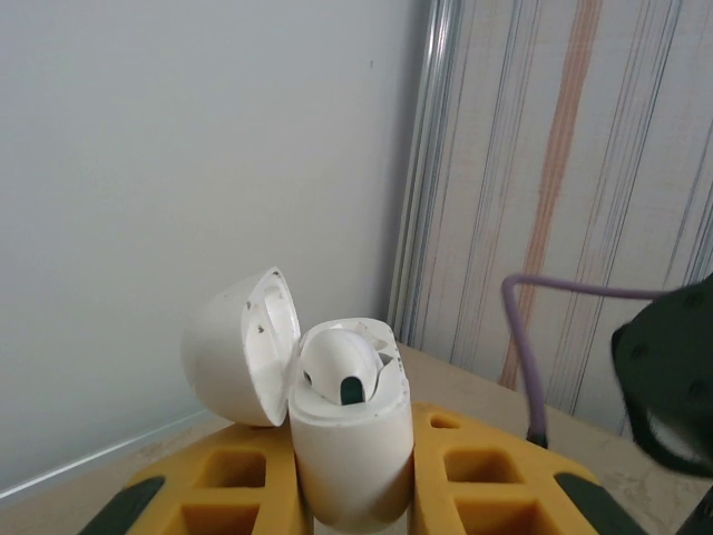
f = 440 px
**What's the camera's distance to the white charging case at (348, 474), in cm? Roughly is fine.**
Roughly 6 cm

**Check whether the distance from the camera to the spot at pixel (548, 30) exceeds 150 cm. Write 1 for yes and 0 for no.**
0

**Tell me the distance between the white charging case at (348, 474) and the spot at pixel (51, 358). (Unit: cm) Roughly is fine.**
Roughly 58 cm

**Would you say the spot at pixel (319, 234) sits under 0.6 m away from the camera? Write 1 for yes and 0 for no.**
0

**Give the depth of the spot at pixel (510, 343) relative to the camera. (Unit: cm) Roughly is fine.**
Roughly 81 cm

